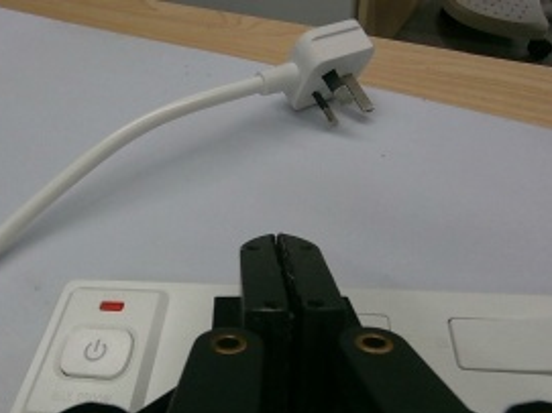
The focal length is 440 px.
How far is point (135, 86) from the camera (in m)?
0.249
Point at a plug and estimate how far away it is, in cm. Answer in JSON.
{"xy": [333, 51], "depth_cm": 18.7}
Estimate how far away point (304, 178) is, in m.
0.186
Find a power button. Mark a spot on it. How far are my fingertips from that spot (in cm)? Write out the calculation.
Where the fingertips would meet: at (272, 269), depth ≈ 11.2 cm
Power button: at (98, 348), depth ≈ 11.2 cm
Ahead = object depth - fingertip depth = 11.2 - 11.2 = 0.0 cm
Right of the fingertips ≈ -4.4 cm
Down from the fingertips ≈ 2.0 cm
Straight-line distance = √(ahead² + right² + down²) = √(0.0² + (-4.4)² + 2.0²) = 4.8 cm
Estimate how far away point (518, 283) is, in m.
0.142
